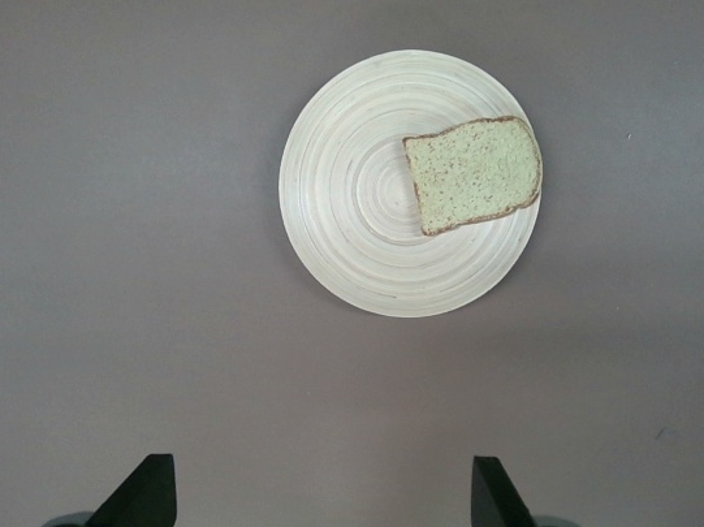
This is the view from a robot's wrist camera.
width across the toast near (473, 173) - 143 millimeters
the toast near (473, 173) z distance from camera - 573 millimeters
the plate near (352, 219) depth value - 614 millimeters
